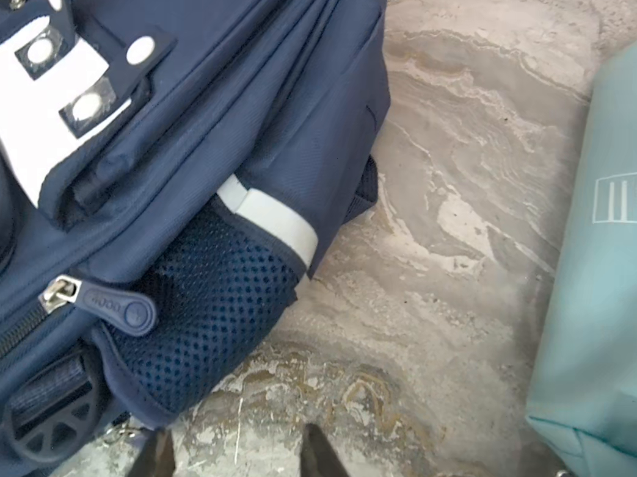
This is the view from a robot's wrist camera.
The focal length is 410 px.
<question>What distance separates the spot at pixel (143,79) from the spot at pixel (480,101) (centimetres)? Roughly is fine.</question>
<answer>Around 20cm.</answer>
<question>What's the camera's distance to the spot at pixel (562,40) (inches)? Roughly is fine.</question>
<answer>Around 11in.</answer>
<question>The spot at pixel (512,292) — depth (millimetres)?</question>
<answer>Around 222mm.</answer>
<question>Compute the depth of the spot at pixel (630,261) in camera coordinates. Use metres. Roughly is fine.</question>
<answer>Around 0.19m.</answer>
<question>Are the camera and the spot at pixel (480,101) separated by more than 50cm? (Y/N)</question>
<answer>N.</answer>
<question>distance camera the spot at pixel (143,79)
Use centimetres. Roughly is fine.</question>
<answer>Around 14cm.</answer>
